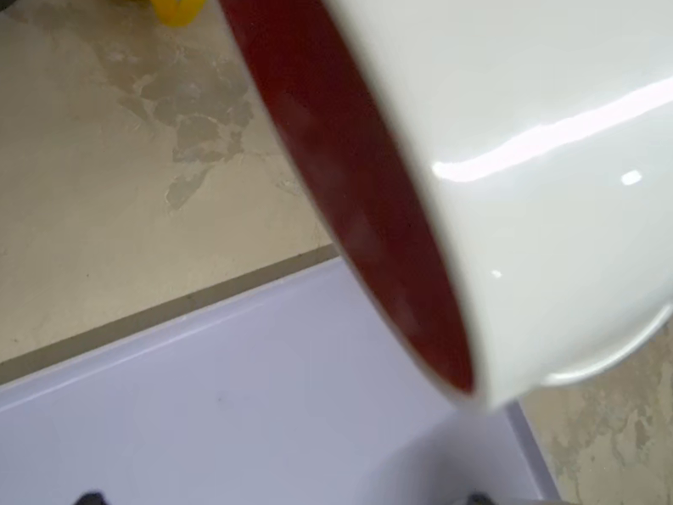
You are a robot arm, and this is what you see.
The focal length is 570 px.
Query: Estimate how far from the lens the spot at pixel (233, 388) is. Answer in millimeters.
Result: 312mm.
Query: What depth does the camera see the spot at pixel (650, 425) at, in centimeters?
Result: 49.4cm.
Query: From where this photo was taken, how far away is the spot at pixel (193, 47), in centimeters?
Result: 36.3cm.
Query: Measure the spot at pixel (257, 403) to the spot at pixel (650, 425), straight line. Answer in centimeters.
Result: 34.7cm.
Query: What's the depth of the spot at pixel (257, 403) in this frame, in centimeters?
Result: 31.7cm.
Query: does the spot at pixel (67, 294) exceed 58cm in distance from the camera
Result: No.
